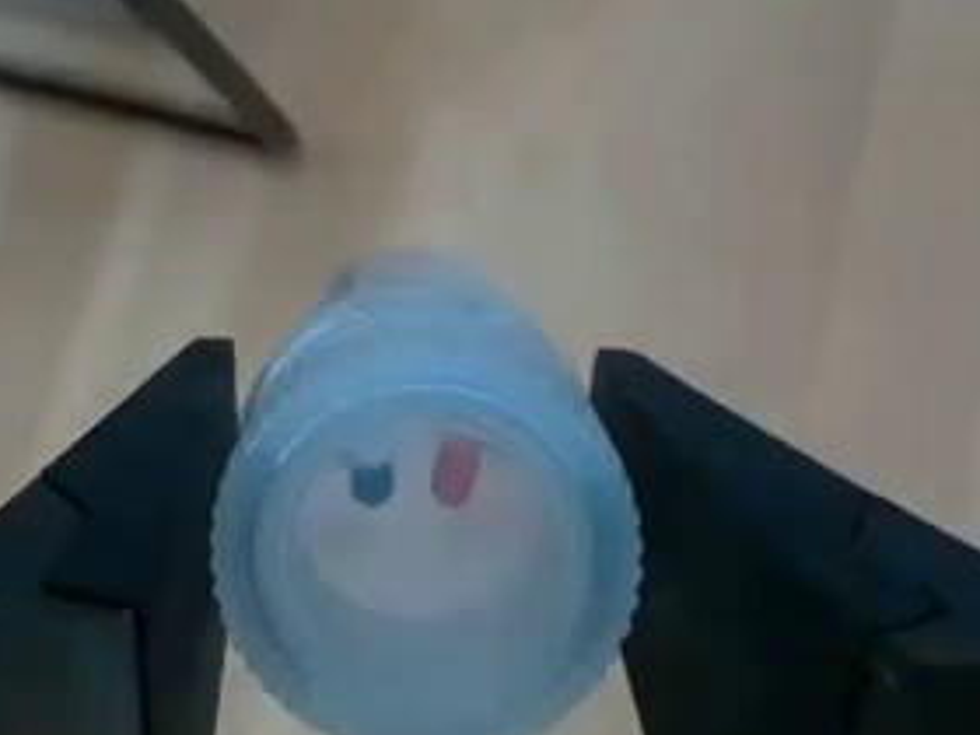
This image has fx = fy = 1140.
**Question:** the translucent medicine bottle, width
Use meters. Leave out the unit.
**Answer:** 0.035

